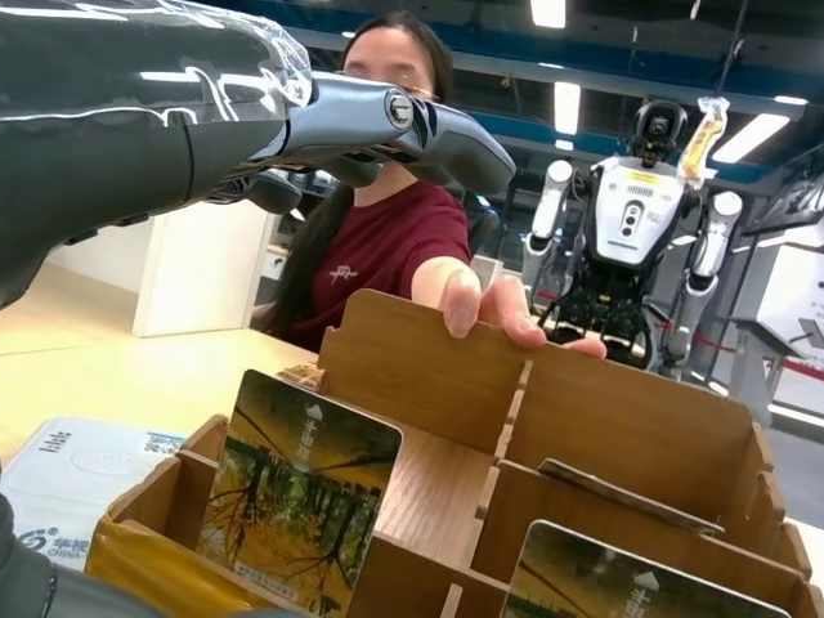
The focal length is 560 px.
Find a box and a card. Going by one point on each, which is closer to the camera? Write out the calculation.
Box: at (479, 399), depth ~ 25.3 cm
Card: at (309, 456), depth ~ 14.9 cm
Compare the depths: 14.9 < 25.3
Closer to the camera: card
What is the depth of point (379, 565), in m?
0.147
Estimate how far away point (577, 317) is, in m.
1.903
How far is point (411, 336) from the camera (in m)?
0.262
